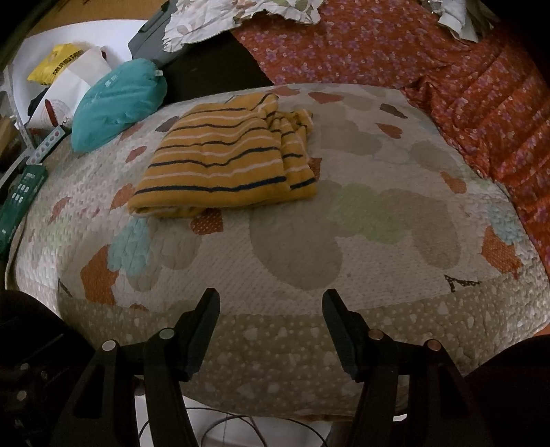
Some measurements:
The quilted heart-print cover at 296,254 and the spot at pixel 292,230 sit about 1.1 inches from each other.
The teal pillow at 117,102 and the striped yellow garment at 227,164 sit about 21.6 inches from each other.
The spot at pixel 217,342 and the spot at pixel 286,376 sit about 2.6 inches from each other.
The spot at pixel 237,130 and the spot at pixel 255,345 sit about 10.0 inches from each other.
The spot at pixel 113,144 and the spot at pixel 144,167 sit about 11.1 inches from each other.
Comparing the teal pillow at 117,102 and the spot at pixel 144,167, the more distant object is the teal pillow at 117,102.
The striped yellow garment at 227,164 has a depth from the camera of 8.8 inches.
